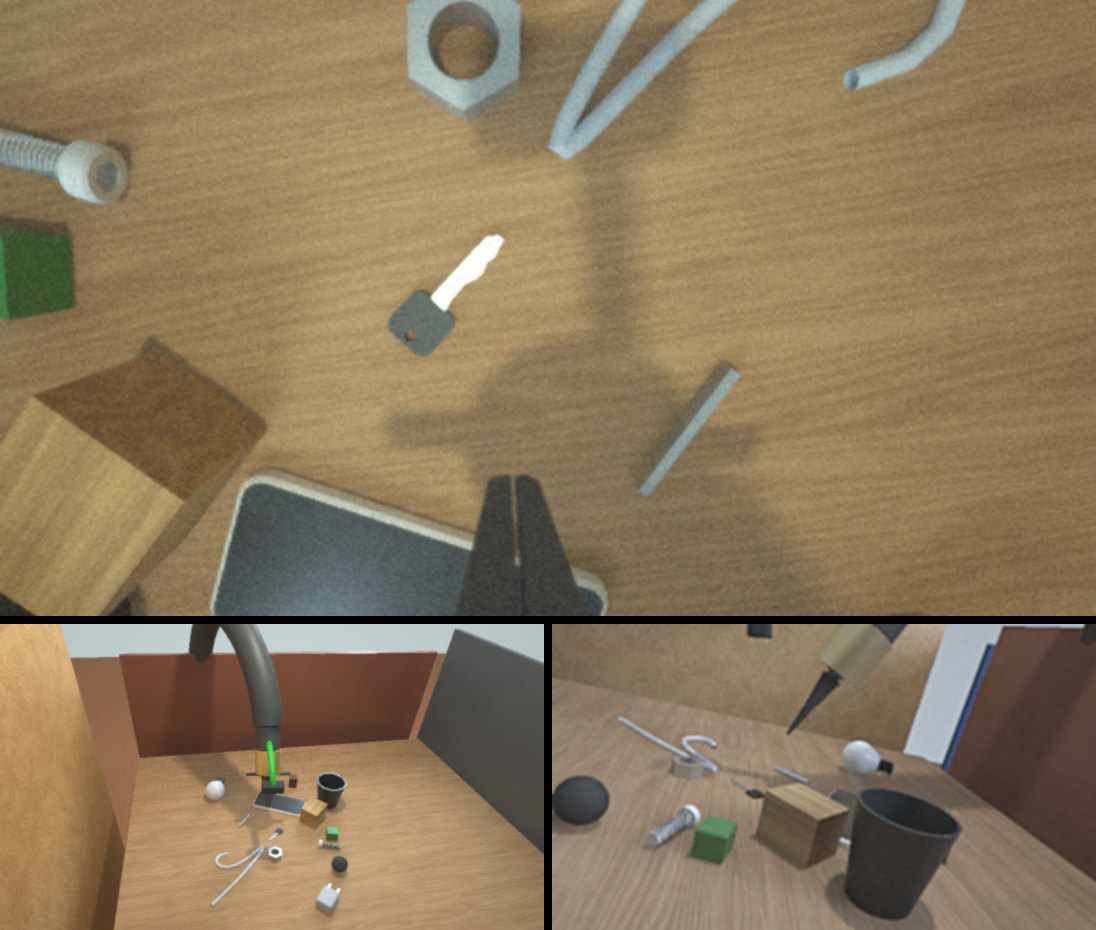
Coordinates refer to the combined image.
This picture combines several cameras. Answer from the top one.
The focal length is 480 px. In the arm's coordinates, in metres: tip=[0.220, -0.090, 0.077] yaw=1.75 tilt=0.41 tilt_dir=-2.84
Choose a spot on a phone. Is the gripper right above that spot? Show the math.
Phone: at (350, 579)
Spot straight below the gripper: (510, 378)
Error right in the picture ~ -0.059 m
Error up in the picture ~ -0.081 m
Picture right, in the arm's axes = (cos(yaw), sin(yaw)) = (cos(1.75), sin(1.75)) = (-0.178, 0.984)
Picture up, in the arm's axes = (-sin(yaw), cos(yaw)) = (-0.984, -0.178)
Move = error right * picture right + error up * picture up = -0.059 * (-0.178, 0.984) + (-0.081) * (-0.984, -0.178) = (0.090, -0.044) m
Goal = tip + move = (0.220, -0.090) + (0.090, -0.044) = (0.310, -0.134) m
Length of the move = sqrt(0.090**2 + (-0.044)**2) = 0.100 m
Lined up (within 0.02 m)? 0.100 >= 0.02, so no
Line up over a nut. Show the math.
Nut: at (449, 16)
Spot straight below the gripper: (510, 378)
Error right in the picture ~ -0.022 m
Error up in the picture ~ 0.114 m
Picture right, in the arm's axes = (cos(yaw), sin(yaw)) = (cos(1.75), sin(1.75)) = (-0.178, 0.984)
Picture up, in the arm's axes = (-sin(yaw), cos(yaw)) = (-0.984, -0.178)
Move = error right * picture right + error up * picture up = -0.022 * (-0.178, 0.984) + 0.114 * (-0.984, -0.178) = (-0.108, -0.042) m
Goal = tip + move = (0.220, -0.090) + (-0.108, -0.042) = (0.112, -0.132) m
Length of the move = sqrt((-0.108)**2 + (-0.042)**2) = 0.116 m
Lined up before moving (within 0.02 m)? 0.116 >= 0.02, so no
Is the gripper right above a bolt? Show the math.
Bolt: at (28, 154)
Spot straight below the gripper: (510, 378)
Error right in the picture ~ -0.154 m
Error up in the picture ~ 0.073 m
Picture right, in the arm's axes = (cos(yaw), sin(yaw)) = (cos(1.75), sin(1.75)) = (-0.178, 0.984)
Picture up, in the arm's axes = (-sin(yaw), cos(yaw)) = (-0.984, -0.178)
Move = error right * picture right + error up * picture up = -0.154 * (-0.178, 0.984) + 0.073 * (-0.984, -0.178) = (-0.044, -0.165) m
Goal = tip + move = (0.220, -0.090) + (-0.044, -0.165) = (0.176, -0.255) m
Length of the move = sqrt((-0.044)**2 + (-0.165)**2) = 0.171 m
Lined up (within 0.02 m)? 0.171 >= 0.02, so no
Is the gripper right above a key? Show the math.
Key: at (433, 308)
Spot straight below the gripper: (510, 378)
Error right in the picture ~ -0.028 m
Error up in the picture ~ 0.024 m
Picture right, in the arm's axes = (cos(yaw), sin(yaw)) = (cos(1.75), sin(1.75)) = (-0.178, 0.984)
Picture up, in the arm's axes = (-sin(yaw), cos(yaw)) = (-0.984, -0.178)
Move = error right * picture right + error up * picture up = -0.028 * (-0.178, 0.984) + 0.024 * (-0.984, -0.178) = (-0.019, -0.032) m
Goal = tip + move = (0.220, -0.090) + (-0.019, -0.032) = (0.201, -0.122) m
Length of the move = sqrt((-0.019)**2 + (-0.032)**2) = 0.037 m
Lined up (within 0.02 m)? 0.037 >= 0.02, so no
